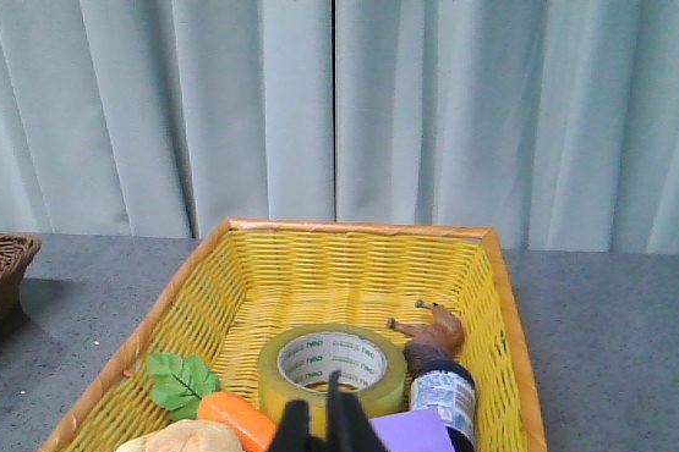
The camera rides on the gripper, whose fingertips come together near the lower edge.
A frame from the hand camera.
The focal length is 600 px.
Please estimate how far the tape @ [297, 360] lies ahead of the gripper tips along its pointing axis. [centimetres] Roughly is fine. around 33 centimetres
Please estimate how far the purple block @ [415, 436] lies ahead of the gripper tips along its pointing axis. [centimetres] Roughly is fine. around 20 centimetres
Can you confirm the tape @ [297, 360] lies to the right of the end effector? no
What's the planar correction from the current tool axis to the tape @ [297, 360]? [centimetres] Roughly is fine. left by 2 centimetres, down by 16 centimetres
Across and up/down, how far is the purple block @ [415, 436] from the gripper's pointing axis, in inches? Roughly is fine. right by 2 inches, down by 5 inches
